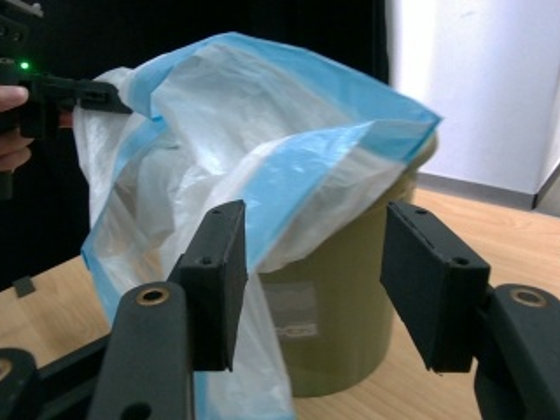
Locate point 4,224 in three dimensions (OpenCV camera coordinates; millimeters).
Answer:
(-734, 40, 1011)

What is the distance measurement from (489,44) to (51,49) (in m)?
1.608

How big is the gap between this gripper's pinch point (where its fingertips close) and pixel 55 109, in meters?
0.296

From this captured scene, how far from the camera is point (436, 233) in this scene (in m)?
0.082

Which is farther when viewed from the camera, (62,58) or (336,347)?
(62,58)

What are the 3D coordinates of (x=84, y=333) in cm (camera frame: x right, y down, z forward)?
(-20.8, 13.2, 40.5)

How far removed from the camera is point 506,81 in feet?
5.202

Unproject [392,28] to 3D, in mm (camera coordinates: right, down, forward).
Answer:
(529, -849, 1771)

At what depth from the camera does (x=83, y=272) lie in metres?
0.512

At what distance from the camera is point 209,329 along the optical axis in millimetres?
73

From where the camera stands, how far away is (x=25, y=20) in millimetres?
314

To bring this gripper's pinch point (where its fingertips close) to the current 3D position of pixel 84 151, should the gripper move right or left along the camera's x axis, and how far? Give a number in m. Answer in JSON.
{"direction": "left", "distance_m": 0.165}

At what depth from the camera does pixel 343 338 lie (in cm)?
27.8

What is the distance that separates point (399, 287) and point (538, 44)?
182.3cm

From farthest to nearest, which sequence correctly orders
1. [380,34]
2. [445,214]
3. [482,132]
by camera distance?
[482,132]
[380,34]
[445,214]

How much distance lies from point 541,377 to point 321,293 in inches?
7.99

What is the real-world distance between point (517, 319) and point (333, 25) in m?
1.624

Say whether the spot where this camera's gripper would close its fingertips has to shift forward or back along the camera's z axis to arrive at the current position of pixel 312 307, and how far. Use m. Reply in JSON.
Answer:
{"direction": "forward", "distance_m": 0.142}

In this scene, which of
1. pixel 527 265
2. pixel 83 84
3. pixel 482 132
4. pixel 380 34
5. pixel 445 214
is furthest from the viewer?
pixel 482 132

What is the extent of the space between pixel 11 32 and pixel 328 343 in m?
0.338

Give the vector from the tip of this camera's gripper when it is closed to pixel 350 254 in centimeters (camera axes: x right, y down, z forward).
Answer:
(3.6, 2.2, 13.0)

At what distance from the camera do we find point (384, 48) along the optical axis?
1508mm

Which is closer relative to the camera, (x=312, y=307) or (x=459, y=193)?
(x=312, y=307)

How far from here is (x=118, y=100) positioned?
30.2cm

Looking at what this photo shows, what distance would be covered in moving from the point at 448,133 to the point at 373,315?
1.756 meters

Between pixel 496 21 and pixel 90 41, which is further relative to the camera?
pixel 496 21

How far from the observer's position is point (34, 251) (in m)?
1.079
